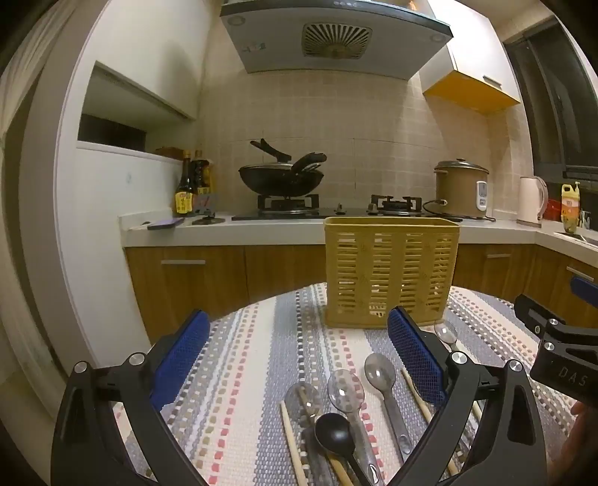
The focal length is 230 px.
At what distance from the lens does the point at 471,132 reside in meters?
0.976

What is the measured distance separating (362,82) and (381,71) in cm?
13.5

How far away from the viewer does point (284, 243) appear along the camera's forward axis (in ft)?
1.762

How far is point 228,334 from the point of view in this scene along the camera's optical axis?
0.297m

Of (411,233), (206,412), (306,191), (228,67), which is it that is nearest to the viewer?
(206,412)

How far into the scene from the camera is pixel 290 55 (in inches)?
32.09

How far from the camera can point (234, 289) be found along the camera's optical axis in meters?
0.581

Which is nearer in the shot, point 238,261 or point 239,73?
point 238,261

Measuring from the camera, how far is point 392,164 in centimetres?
104.8

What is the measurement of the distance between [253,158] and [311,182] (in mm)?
445

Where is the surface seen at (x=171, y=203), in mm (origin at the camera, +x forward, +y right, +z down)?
(838, -531, -184)

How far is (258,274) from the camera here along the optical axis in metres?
0.571

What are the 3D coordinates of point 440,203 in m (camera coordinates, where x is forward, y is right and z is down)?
(0.843, 0.608, -0.189)

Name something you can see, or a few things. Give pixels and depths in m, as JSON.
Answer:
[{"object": "kitchen counter", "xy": [261, 231], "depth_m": 0.531}, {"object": "wok", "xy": [280, 179], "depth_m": 0.706}, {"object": "black spoon", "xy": [333, 435], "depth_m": 0.130}, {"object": "yellow slotted utensil basket", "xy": [390, 272], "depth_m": 0.273}]

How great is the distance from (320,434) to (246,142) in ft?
3.783

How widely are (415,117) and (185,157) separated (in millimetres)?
1156

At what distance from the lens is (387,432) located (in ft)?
0.449

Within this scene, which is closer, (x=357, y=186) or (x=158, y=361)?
(x=158, y=361)
